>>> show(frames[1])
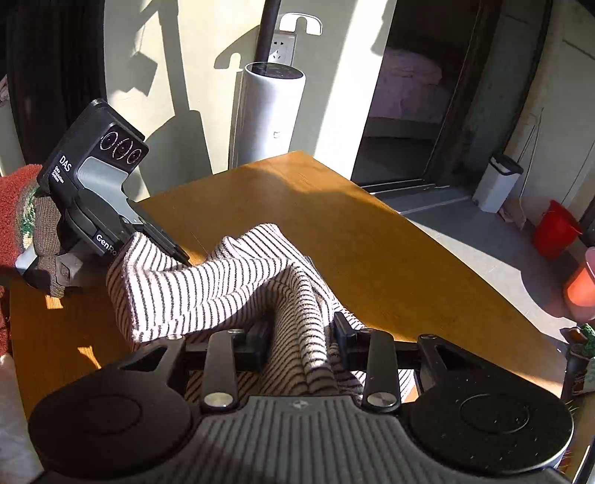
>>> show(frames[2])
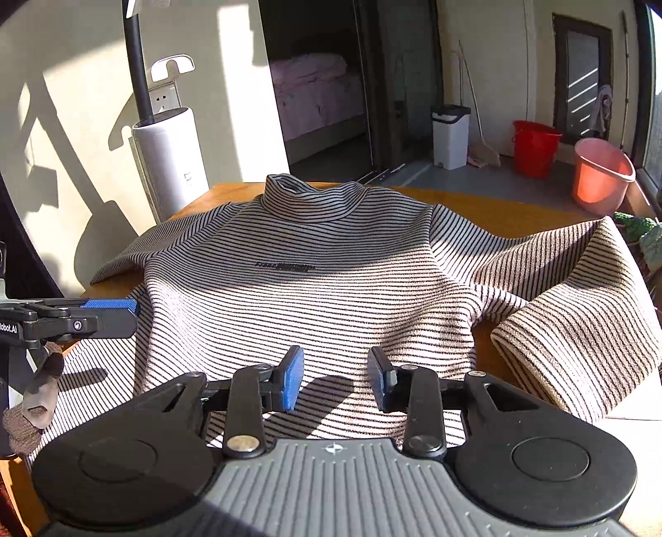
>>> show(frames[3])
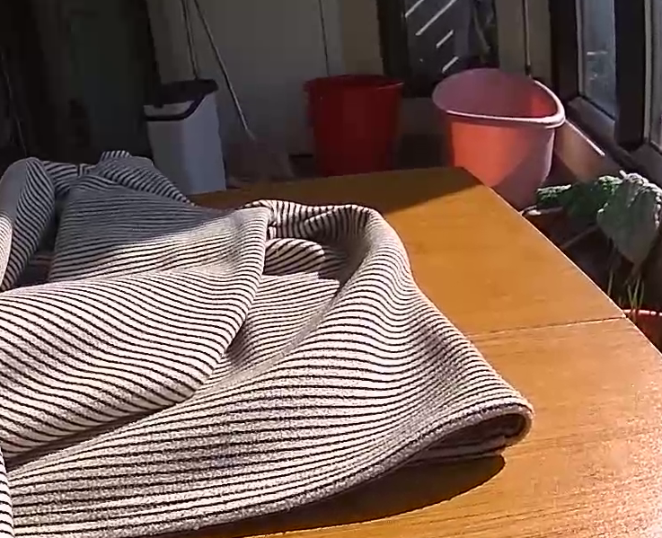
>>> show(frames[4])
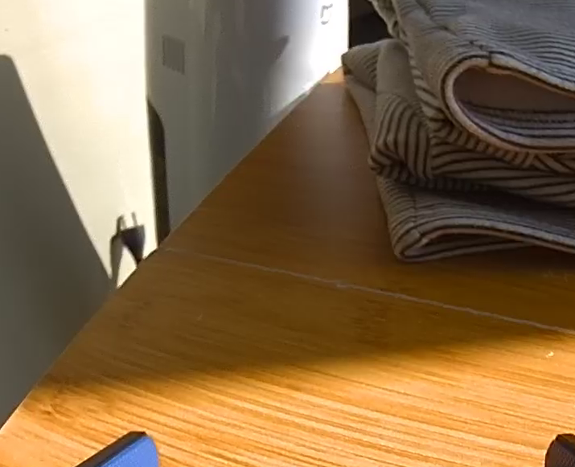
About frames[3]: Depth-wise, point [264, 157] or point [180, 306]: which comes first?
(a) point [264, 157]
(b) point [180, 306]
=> (b)
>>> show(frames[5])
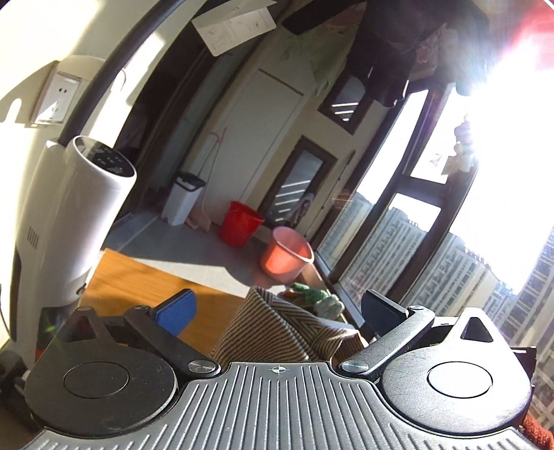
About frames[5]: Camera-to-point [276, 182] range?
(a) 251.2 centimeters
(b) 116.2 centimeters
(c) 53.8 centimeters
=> (a)
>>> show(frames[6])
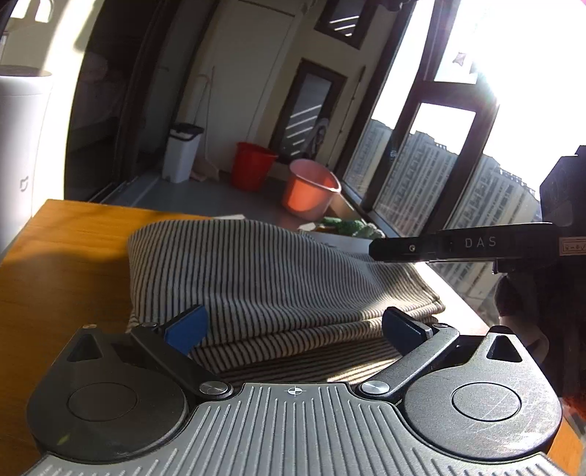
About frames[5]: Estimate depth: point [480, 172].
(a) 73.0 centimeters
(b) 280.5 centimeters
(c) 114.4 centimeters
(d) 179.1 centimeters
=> (c)
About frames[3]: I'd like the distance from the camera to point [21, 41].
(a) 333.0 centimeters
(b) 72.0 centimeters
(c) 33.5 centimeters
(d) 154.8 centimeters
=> (d)
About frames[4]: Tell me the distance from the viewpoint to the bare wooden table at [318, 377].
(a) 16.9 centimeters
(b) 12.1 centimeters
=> (a)
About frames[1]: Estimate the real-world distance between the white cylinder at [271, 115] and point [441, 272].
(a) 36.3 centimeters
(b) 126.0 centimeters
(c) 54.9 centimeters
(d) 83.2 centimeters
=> (a)
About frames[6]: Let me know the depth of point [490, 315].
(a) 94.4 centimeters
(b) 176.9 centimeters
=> (a)
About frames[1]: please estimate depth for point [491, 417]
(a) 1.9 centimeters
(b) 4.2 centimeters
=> (b)
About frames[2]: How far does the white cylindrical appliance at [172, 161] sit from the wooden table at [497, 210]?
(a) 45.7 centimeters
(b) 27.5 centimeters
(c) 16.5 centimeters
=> (a)
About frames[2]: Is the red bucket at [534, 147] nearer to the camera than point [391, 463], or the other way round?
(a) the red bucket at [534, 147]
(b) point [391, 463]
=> (b)
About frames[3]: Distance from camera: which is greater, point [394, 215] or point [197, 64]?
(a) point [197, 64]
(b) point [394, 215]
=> (a)
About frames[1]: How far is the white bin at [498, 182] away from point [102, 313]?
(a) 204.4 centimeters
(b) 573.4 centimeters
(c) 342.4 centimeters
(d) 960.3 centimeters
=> (a)
